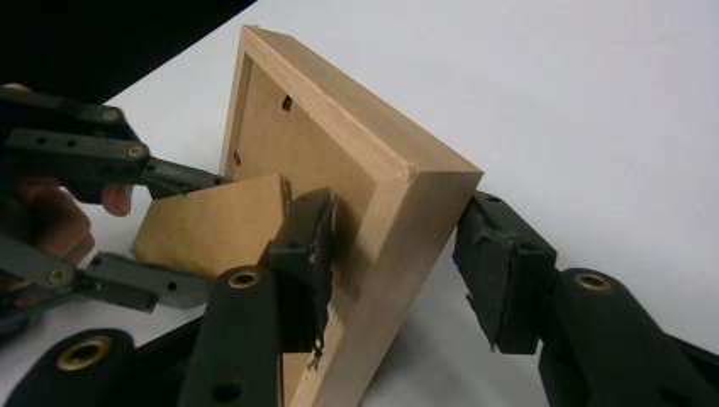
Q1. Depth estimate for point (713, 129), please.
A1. 173 millimeters

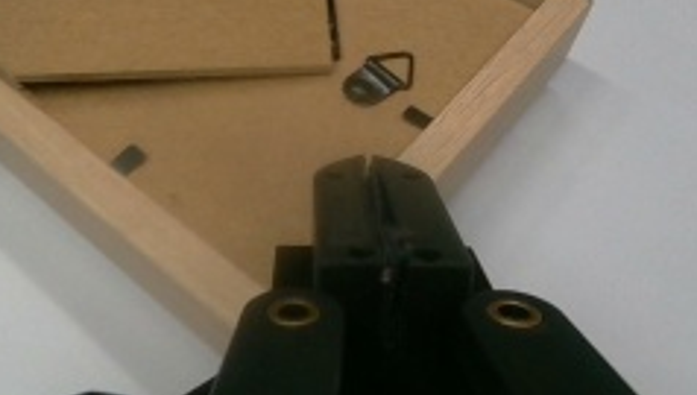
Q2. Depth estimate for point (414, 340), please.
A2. 75 millimeters

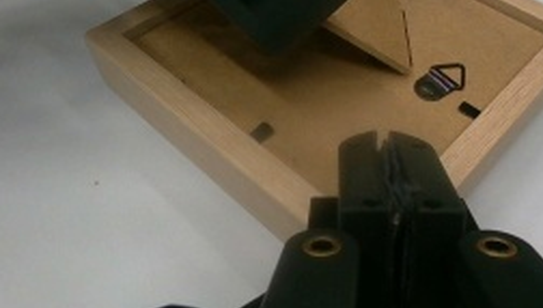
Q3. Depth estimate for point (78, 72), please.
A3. 193 millimeters

